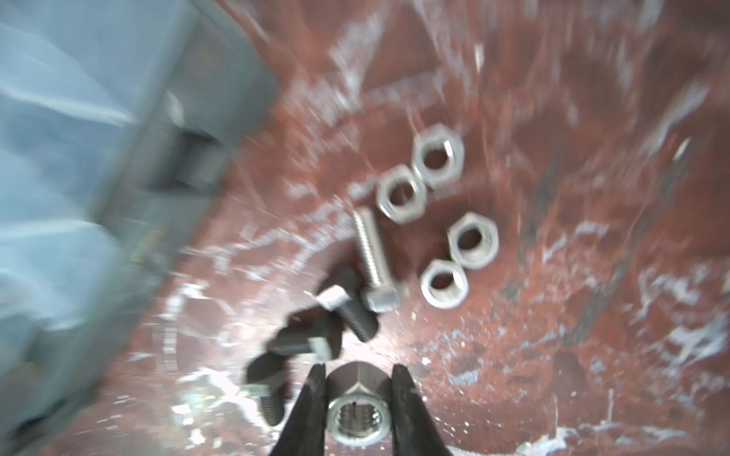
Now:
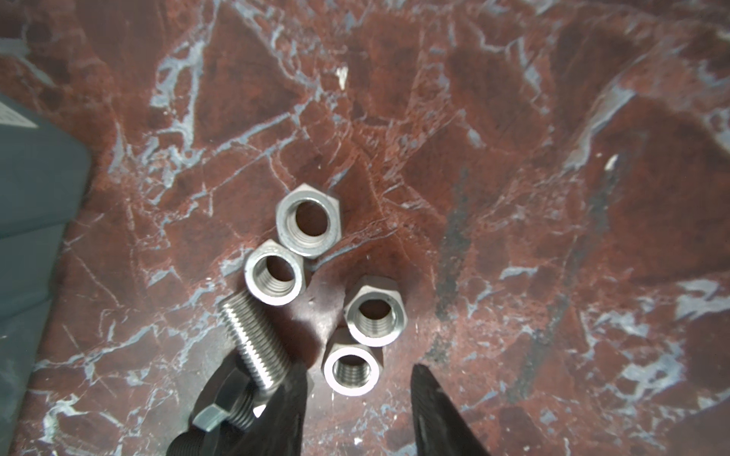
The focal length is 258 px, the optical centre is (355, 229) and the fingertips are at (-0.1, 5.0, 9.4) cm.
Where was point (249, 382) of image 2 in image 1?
[359, 282]
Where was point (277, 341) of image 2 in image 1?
[386, 253]
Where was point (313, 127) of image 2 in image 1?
[448, 91]
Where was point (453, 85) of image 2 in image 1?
[563, 74]
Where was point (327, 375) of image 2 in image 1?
[423, 286]
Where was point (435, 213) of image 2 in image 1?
[531, 171]
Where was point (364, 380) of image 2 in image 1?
[452, 297]
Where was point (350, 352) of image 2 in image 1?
[446, 271]
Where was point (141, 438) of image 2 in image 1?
[245, 328]
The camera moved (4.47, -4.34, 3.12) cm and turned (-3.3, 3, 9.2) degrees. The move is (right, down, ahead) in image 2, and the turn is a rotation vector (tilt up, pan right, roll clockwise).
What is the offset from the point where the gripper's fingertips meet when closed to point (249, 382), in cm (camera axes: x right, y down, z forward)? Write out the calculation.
Same point in image 1: (359, 282)
Lens distortion: small
With the camera's turn undone = (359, 282) rotated by (3.3, -3, -9.2) degrees = (353, 266)
Disparity in y = 266 - 382 = -116 px
Pixels from centre = 266 - 229 = 37 px
Depth = (focal length * move down - pixels from centre * move ahead) / disparity = (258 * (-4.34) - 37 * 3.12) / (-116) = (-1119.72 - 115.44) / (-116) = -1235.16 / (-116) = 10.6 cm
Right of the camera ~ -4.4 cm
Down from the camera ~ 5.8 cm
Offset = (right, down, depth) - fingertips = (-4.4, 5.8, 10.6) - (-0.1, 5.0, 9.4) = (-4.3, 0.8, 1.2) cm
Between the fingers? maybe
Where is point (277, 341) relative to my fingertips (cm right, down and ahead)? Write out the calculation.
Same point in image 1: (386, 253)
Lens distortion: small
With the camera's turn undone = (386, 253) rotated by (3.3, -3, -9.2) degrees = (375, 234)
Disparity in y = 234 - 341 = -107 px
Pixels from centre = 234 - 229 = 5 px
Depth = (focal length * move down - pixels from centre * move ahead) / disparity = (258 * (-4.34) - 5 * 3.12) / (-107) = (-1119.72 - 15.6) / (-107) = -1135.32 / (-107) = 10.6 cm
Right of the camera ~ -3.2 cm
Down from the camera ~ 4.3 cm
Offset = (right, down, depth) - fingertips = (-3.2, 4.3, 10.6) - (-0.1, 5.0, 9.4) = (-3.1, -0.7, 1.2) cm
Between the fingers? maybe
